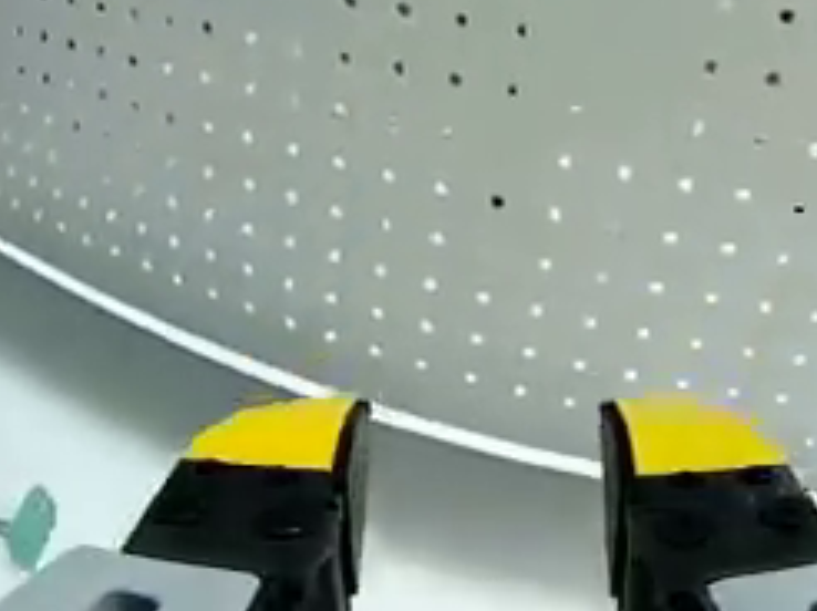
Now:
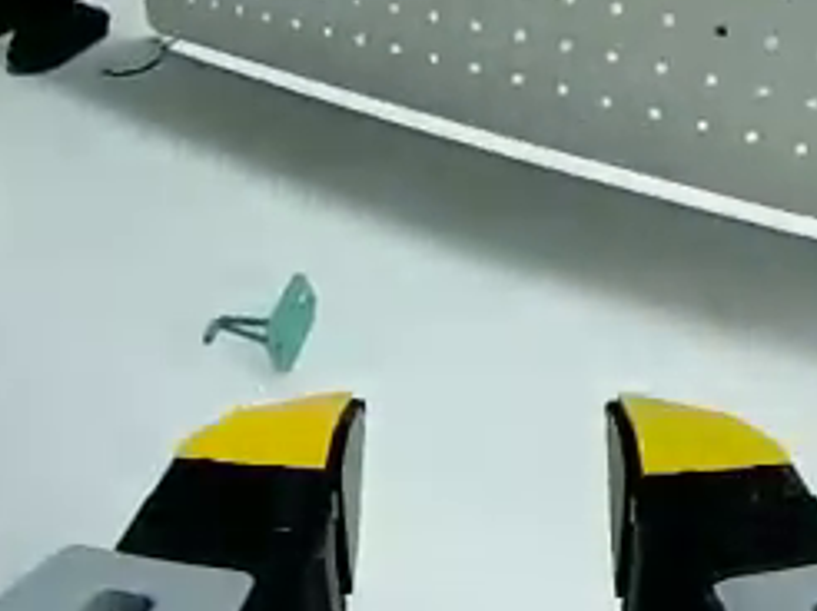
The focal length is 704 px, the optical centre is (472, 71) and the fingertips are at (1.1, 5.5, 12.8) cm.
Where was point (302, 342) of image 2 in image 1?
[42, 547]
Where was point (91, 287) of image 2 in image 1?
out of view
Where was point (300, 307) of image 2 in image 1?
[40, 515]
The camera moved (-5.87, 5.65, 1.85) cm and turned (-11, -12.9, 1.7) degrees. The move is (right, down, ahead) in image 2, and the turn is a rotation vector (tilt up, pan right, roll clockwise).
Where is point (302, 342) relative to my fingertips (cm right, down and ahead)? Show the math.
Match in image 1: (42, 547)
Lens distortion: too large to triangulate
Depth by eye ≈ 27.2 cm
Right of the camera ≈ -7.0 cm
Down from the camera ≈ 11.3 cm
From the fingertips = (right, down, depth) − fingertips = (-7.0, 11.3, 27.2) − (1.1, 5.5, 12.8) = (-8.1, 5.8, 14.4) cm
If I closed now, would that point be between the fingertips? no
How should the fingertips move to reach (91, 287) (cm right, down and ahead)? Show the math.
Match in image 1: out of view, so can't triangulate
Depth by eye ≈ 29.0 cm
Right of the camera ≈ -18.2 cm
Down from the camera ≈ 10.4 cm
From the fingertips = (right, down, depth) − fingertips = (-18.2, 10.4, 29.0) − (1.1, 5.5, 12.8) = (-19.3, 4.9, 16.2) cm
If I closed now, would that point be between the fingertips? no
